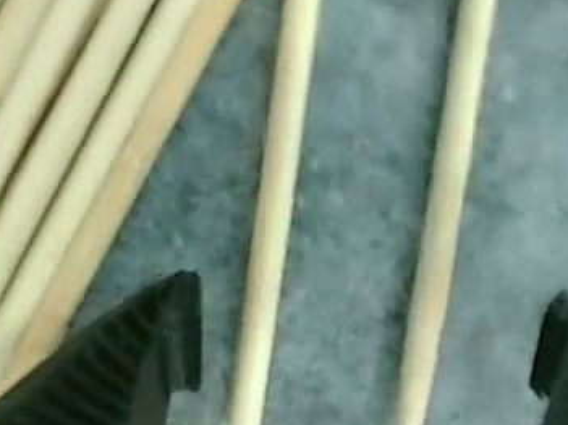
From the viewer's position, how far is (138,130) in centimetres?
12.1

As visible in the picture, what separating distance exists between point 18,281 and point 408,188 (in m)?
0.07

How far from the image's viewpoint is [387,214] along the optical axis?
0.13 metres

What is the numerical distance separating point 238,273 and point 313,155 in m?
0.03

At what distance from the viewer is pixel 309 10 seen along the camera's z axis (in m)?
0.12

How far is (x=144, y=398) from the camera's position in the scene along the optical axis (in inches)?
4.02

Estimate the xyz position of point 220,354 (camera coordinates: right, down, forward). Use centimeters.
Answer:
(-1.1, 2.5, 13.1)

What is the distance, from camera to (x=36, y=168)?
0.12 meters

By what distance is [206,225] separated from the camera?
0.417 ft

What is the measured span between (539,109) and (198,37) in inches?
2.57

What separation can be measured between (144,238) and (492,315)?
6.7 centimetres

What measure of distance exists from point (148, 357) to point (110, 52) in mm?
50

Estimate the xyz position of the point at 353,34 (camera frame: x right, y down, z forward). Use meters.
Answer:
(0.012, -0.032, 0.128)

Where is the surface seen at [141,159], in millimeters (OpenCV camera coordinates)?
(-24, -9, 122)

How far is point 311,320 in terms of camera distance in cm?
13.4

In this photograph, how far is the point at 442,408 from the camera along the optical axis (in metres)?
0.14

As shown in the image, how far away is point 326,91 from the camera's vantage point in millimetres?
128
